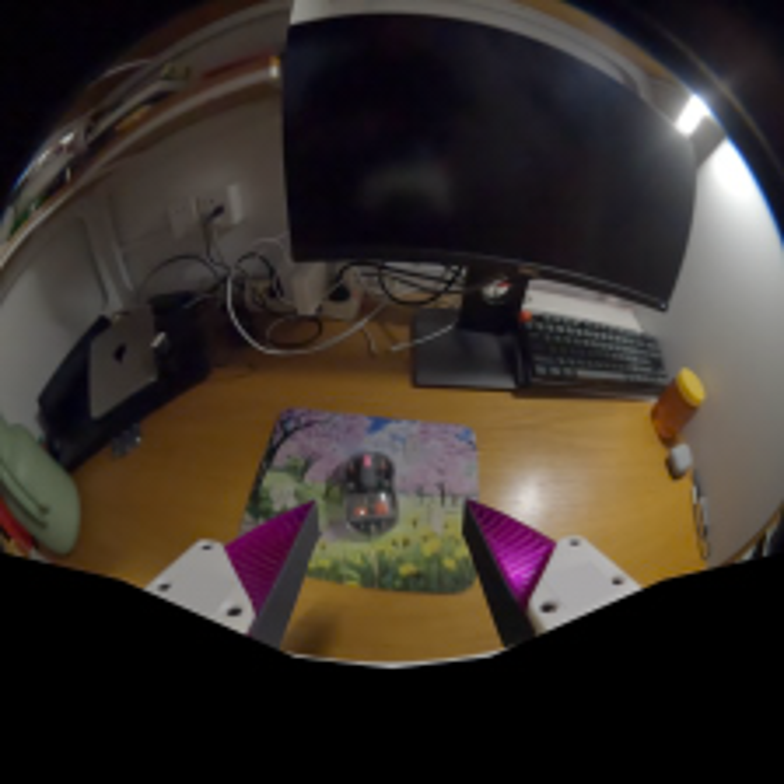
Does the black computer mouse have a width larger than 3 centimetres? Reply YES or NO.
YES
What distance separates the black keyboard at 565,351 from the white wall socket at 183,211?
about 78.4 centimetres
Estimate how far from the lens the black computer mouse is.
about 30.2 centimetres
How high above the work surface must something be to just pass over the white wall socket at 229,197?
about 25.2 centimetres
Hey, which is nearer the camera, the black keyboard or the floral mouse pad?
the floral mouse pad
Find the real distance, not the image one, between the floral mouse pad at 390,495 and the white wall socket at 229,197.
about 59.2 centimetres
